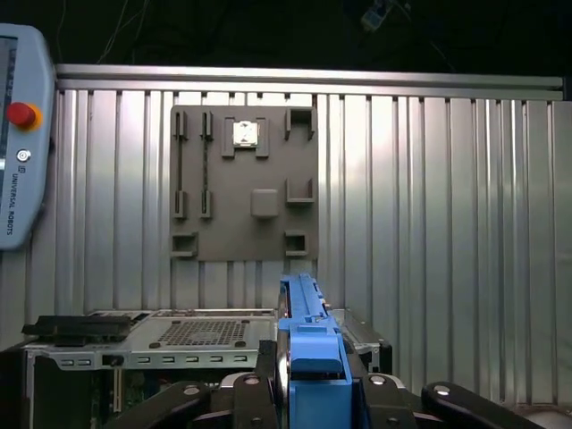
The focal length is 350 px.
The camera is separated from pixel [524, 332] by 51.8 centimetres.
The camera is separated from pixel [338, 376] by 11.7 centimetres.
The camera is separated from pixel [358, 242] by 50.9 centimetres.
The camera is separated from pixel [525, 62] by 138.0 centimetres.
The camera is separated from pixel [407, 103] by 52.1 centimetres.
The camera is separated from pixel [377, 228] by 51.1 centimetres.
